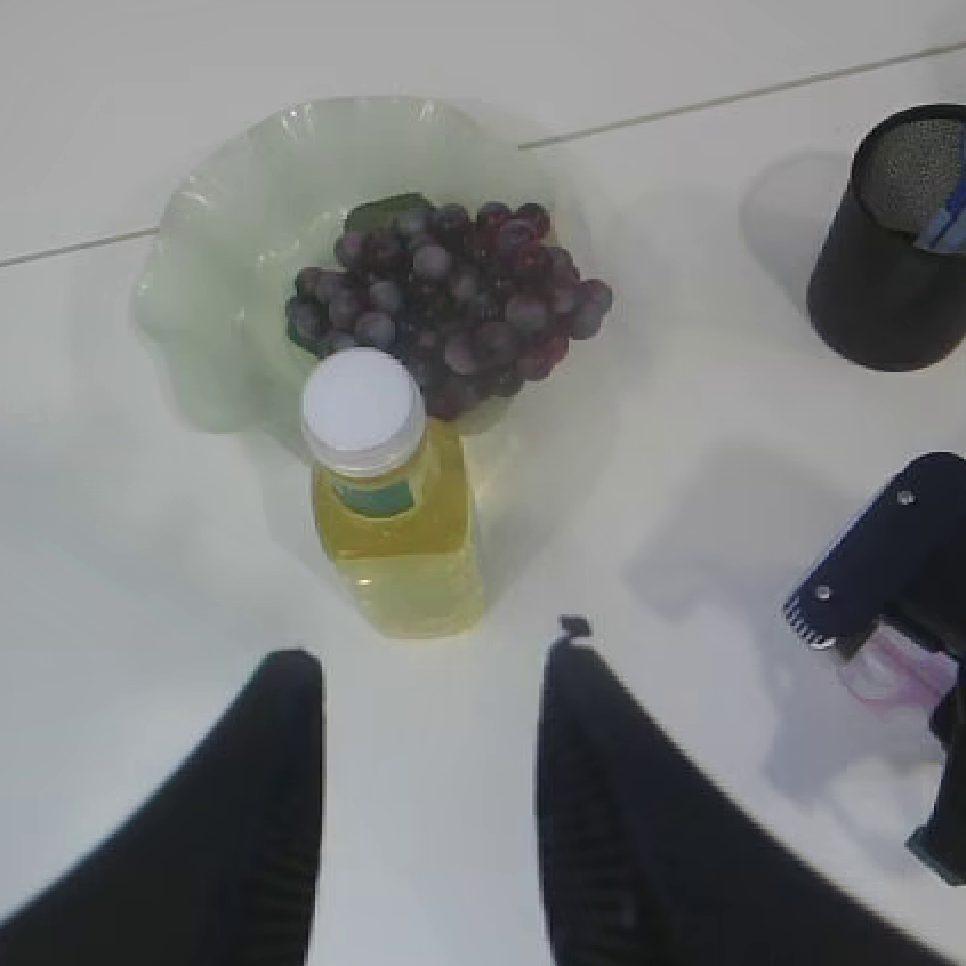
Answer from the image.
Am I to the right of the bottle, meaning I should slide left? Write 1 for yes and 0 for no. -> 1
Along the approach vector, what's the offset from the TCP to the bottle? Tell me briefly. -> Around 10.1 inches forward.
